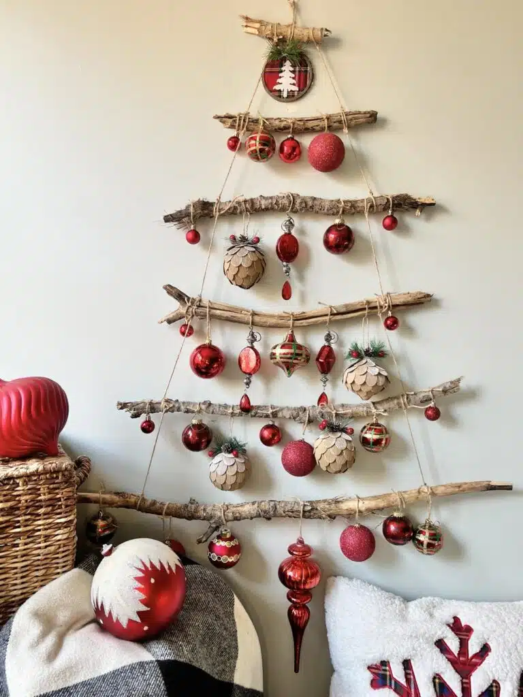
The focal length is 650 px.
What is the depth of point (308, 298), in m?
1.183
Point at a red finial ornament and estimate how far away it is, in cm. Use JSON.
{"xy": [298, 589], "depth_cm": 113.8}
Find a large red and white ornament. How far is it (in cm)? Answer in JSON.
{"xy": [138, 589], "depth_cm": 95.0}
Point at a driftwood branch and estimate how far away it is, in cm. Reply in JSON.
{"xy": [280, 509], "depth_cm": 116.8}
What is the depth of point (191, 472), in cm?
121.0
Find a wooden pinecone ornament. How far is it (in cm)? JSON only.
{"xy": [366, 370], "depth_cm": 111.0}
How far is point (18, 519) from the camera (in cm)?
99.6
